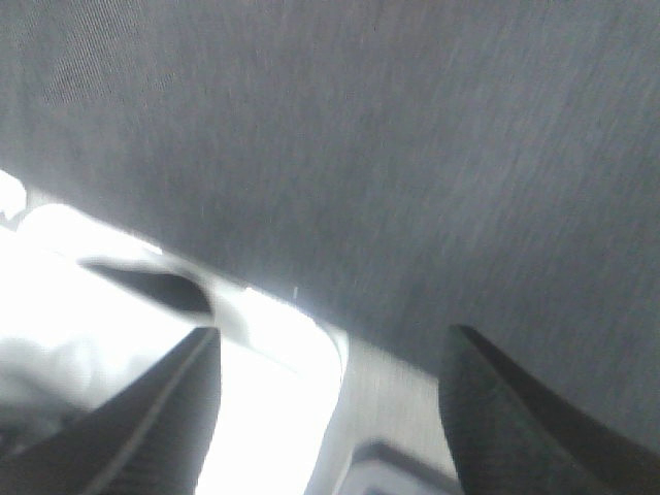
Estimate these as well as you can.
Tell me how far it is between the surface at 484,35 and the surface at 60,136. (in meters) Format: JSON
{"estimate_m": 0.243}
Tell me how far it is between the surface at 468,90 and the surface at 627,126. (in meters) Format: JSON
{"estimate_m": 0.081}
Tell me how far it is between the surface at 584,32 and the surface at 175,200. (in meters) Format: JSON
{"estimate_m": 0.234}
